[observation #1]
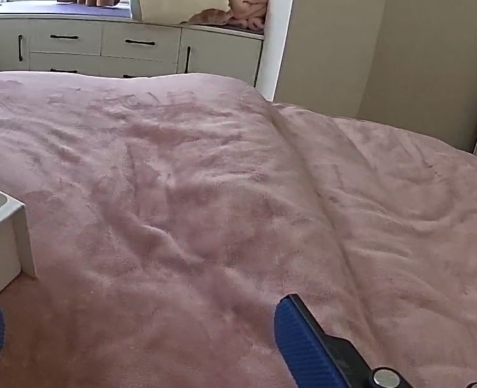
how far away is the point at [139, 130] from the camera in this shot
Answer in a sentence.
From where the picture was taken, the point at [139, 130] is about 60.6 cm away.
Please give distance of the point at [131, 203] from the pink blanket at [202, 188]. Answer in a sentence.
The 3D distance between the point at [131, 203] and the pink blanket at [202, 188] comes to 9.4 cm.
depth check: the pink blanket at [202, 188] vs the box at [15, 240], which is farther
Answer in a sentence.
Looking at the pink blanket at [202, 188] and the box at [15, 240], the one further back is the pink blanket.
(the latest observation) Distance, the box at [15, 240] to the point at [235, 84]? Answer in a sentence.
The real-world distance between the box at [15, 240] and the point at [235, 84] is approximately 57.2 cm.
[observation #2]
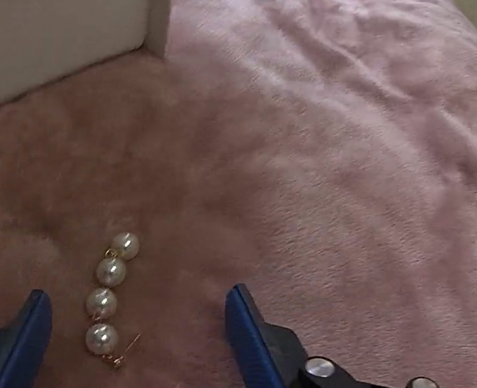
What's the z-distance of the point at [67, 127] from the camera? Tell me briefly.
The point at [67, 127] sits 18.0 cm from the camera.
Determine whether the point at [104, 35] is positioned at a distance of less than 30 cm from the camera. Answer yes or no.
Yes.
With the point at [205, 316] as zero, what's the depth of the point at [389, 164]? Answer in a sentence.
Measured from the camera, the point at [389, 164] sits behind the point at [205, 316] by 7.4 cm.
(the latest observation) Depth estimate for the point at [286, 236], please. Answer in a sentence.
Along the camera's viewing axis, the point at [286, 236] is 15.8 cm out.
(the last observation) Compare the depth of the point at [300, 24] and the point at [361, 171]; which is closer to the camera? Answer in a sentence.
Comparing the point at [300, 24] with the point at [361, 171], the nearer to the camera is the point at [361, 171].
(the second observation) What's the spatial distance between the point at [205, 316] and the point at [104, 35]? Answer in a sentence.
Going straight from the point at [205, 316] to the point at [104, 35] covers 17.9 cm.
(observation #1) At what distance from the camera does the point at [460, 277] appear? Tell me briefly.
The depth of the point at [460, 277] is 51.6 cm.
